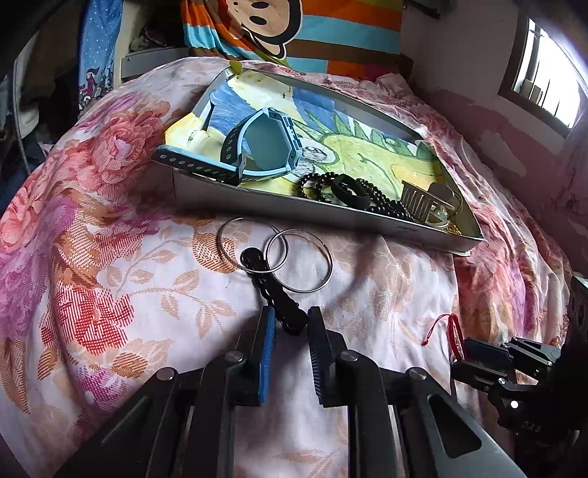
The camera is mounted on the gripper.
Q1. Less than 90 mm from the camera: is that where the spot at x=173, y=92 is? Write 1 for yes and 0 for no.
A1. 0

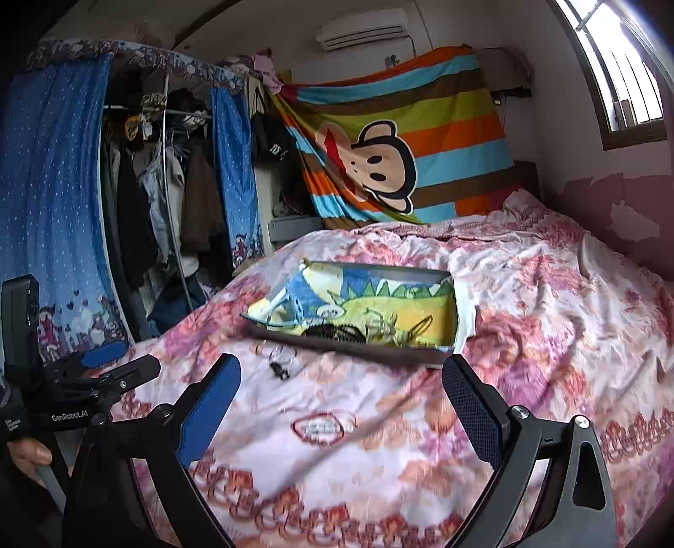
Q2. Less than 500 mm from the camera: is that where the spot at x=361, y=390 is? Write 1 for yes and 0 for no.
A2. 1

